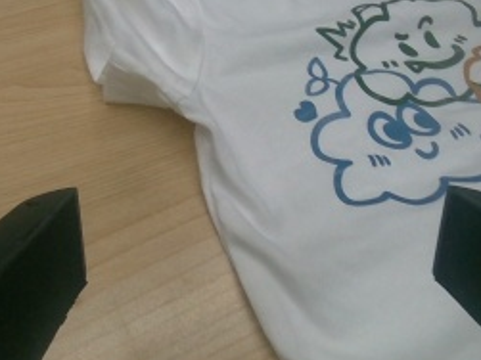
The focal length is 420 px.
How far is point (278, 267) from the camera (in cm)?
17.7
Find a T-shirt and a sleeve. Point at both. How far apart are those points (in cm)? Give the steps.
T-shirt: pixel (380, 77), depth ≈ 24.3 cm
Sleeve: pixel (142, 35), depth ≈ 24.3 cm
Offset in the image plane ≈ 14.1 cm
Depth offset = 24.3 - 24.3 = 0.0 cm
Straight-line distance = sqrt(offset in the image plane^2 + depth offset^2) = sqrt(14.1^2 + 0.0^2) = 14.1 cm
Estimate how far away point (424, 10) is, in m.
0.278
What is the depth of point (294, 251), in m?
0.182
